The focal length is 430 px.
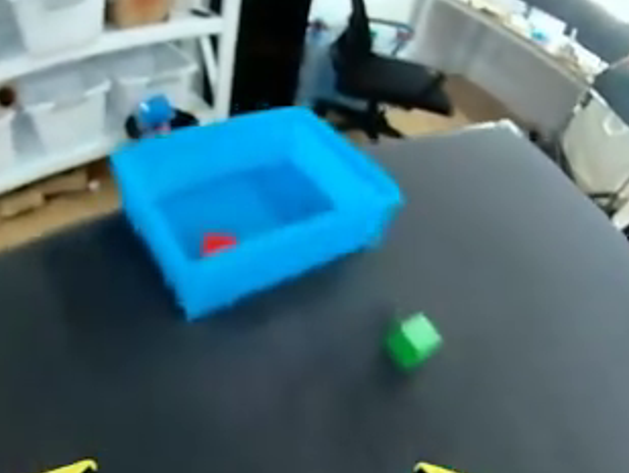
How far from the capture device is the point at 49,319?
306mm

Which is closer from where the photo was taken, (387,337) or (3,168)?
(387,337)

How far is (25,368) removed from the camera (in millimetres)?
270

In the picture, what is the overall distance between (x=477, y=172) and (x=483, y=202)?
7.9 cm

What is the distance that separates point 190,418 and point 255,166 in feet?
0.987

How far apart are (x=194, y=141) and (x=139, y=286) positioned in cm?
15.7

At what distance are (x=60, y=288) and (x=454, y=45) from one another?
125.33 inches

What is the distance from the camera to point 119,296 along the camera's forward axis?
34.0cm

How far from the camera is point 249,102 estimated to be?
183.3cm

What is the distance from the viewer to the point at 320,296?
1.282 feet

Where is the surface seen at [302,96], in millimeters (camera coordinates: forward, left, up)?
(2055, 45, 693)

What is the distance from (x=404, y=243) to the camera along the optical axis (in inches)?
18.56

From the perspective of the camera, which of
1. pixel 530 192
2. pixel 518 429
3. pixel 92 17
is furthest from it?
pixel 92 17

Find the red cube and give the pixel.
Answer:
(216, 241)

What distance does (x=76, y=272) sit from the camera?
34.6 centimetres

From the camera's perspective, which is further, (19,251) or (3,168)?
(3,168)

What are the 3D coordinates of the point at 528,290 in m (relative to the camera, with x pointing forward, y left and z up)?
(0.475, -0.262, -0.055)

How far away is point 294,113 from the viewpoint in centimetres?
47.5
